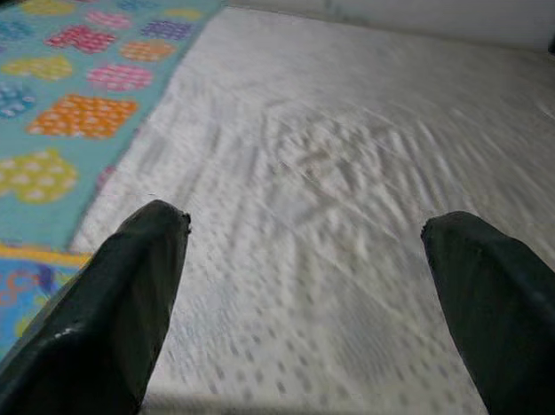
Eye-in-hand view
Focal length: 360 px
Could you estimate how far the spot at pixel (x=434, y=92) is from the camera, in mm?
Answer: roughly 907 mm
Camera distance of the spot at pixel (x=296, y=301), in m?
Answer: roughly 0.381 m
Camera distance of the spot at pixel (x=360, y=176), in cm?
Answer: roughly 57.4 cm
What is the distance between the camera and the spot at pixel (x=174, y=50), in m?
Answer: roughly 0.893 m
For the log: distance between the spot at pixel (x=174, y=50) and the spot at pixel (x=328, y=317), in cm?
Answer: roughly 78.9 cm
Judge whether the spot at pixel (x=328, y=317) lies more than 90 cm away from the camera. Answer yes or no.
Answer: no
